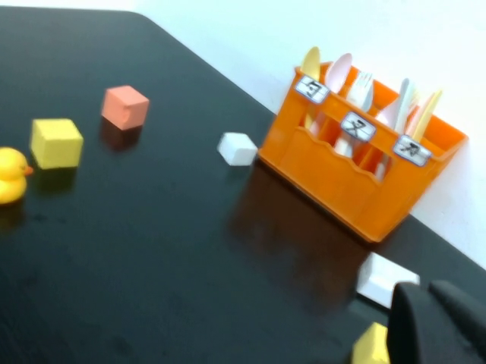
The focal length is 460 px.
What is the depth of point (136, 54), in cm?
73.0
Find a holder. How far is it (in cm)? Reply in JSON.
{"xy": [342, 178], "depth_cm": 55.6}
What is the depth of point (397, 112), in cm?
53.2
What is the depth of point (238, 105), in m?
0.73
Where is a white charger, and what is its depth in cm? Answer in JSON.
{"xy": [383, 280], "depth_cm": 47.2}
